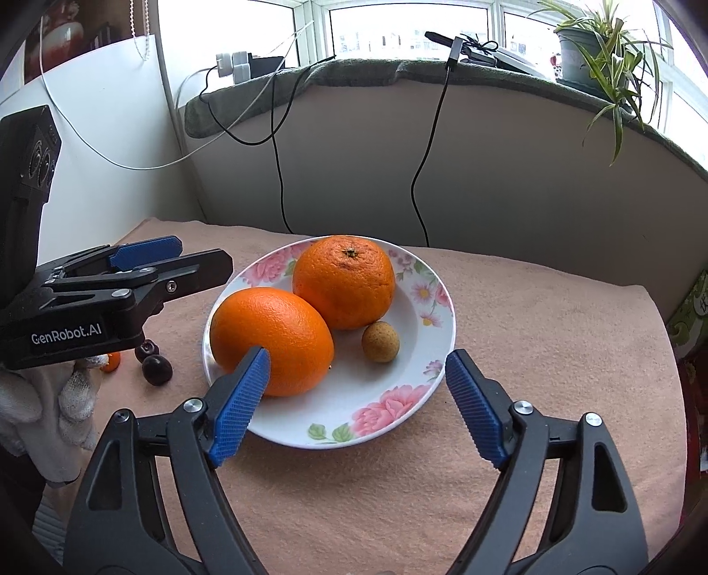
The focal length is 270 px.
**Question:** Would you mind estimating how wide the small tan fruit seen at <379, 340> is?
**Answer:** In reality, the small tan fruit seen at <379, 340> is 0.024 meters wide.

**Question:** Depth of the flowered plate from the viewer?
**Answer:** Judging by eye, the flowered plate is 0.153 meters from the camera.

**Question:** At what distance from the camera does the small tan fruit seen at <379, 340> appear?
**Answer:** The z-distance from the camera to the small tan fruit seen at <379, 340> is 0.171 meters.

